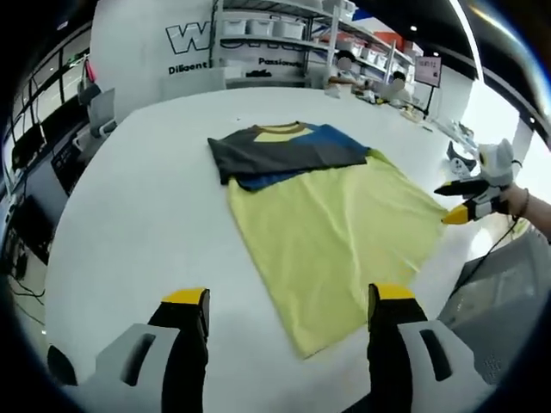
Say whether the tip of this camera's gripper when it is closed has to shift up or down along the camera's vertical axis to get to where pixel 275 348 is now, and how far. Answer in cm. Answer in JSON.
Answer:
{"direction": "down", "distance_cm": 7.1}

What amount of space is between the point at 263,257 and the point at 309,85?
10.344ft

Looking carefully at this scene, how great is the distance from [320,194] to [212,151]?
8.09 inches

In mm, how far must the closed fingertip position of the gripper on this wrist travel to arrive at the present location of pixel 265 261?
59

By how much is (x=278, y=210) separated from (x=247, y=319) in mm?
137

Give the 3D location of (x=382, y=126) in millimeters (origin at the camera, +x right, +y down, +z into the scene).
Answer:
(414, -322, 603)

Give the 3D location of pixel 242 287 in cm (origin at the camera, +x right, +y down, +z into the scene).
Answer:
(-3.6, 7.8, 16.0)

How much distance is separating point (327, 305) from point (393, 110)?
4.776ft

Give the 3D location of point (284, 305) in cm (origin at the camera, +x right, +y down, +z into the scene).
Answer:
(0.4, 9.1, 15.1)

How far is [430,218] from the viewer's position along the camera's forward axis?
25.1cm

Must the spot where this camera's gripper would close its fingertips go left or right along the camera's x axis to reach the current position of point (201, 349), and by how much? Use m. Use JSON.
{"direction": "left", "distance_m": 0.036}

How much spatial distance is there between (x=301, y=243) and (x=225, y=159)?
18.7 centimetres

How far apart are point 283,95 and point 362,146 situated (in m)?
0.565

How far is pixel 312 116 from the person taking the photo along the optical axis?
53.6 centimetres

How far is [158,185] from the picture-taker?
9.84 inches

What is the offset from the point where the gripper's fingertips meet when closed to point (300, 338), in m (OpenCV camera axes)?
(0.020, 0.065, 0.005)

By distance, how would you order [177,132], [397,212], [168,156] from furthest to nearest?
[177,132], [168,156], [397,212]

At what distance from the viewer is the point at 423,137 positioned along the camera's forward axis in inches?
26.68

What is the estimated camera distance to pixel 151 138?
0.378 m

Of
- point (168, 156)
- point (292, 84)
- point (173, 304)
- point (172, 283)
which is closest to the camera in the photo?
point (173, 304)

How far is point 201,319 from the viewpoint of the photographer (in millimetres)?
75

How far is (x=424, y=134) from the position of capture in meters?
0.737

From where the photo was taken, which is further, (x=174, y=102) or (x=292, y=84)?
(x=292, y=84)

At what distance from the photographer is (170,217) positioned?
0.209 metres

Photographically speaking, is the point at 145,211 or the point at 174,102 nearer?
the point at 145,211

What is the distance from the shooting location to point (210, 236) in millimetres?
197

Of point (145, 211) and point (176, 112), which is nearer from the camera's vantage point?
point (145, 211)
